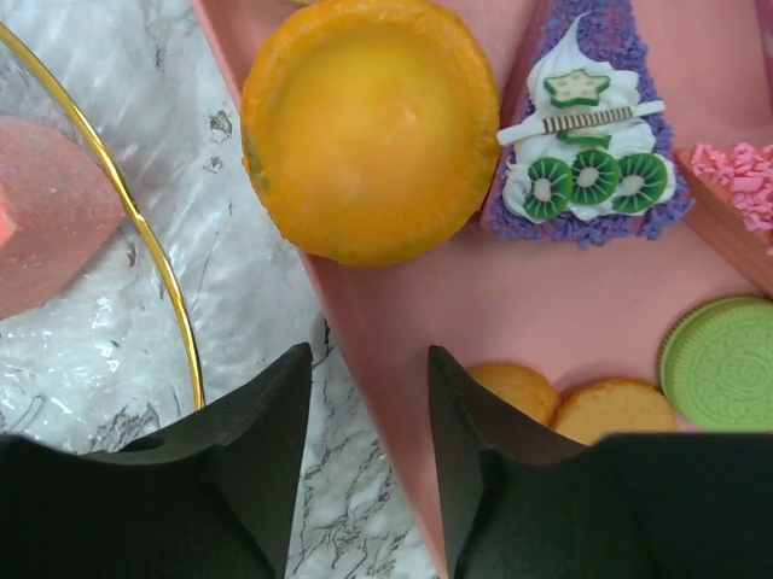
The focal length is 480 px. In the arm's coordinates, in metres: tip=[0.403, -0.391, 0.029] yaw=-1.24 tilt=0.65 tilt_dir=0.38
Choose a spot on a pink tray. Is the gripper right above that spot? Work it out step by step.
Pink tray: pixel (570, 313)
Spot straight below the gripper: (369, 351)
Offset right in the picture ≈ 0.064 m
Offset up in the picture ≈ 0.013 m
Picture right, in the arm's axes = (cos(yaw), sin(yaw)) = (cos(-1.24), sin(-1.24)) = (0.325, -0.946)
Picture up, in the arm's axes = (-sin(yaw), cos(yaw)) = (0.946, 0.325)
Move = offset right × picture right + offset up × picture up = 0.064 × (0.325, -0.946) + 0.013 × (0.946, 0.325) = (0.033, -0.056) m
Goal = tip + move = (0.403, -0.391) + (0.033, -0.056) = (0.436, -0.447) m
Length of the move = √(0.033² + (-0.056)²) = 0.065 m
Lined up (within 0.02 m)? 0.065 ≥ 0.02, so no
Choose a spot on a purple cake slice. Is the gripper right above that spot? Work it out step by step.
Purple cake slice: pixel (588, 175)
Spot straight below the gripper: (369, 351)
Offset right in the picture ≈ 0.051 m
Offset up in the picture ≈ 0.054 m
Picture right, in the arm's axes = (cos(yaw), sin(yaw)) = (cos(-1.24), sin(-1.24)) = (0.325, -0.946)
Picture up, in the arm's axes = (-sin(yaw), cos(yaw)) = (0.946, 0.325)
Move = offset right × picture right + offset up × picture up = 0.051 × (0.325, -0.946) + 0.054 × (0.946, 0.325) = (0.068, -0.031) m
Goal = tip + move = (0.403, -0.391) + (0.068, -0.031) = (0.471, -0.422) m
Length of the move = √(0.068² + (-0.031)²) = 0.075 m
Lined up (within 0.02 m)? 0.075 ≥ 0.02, so no
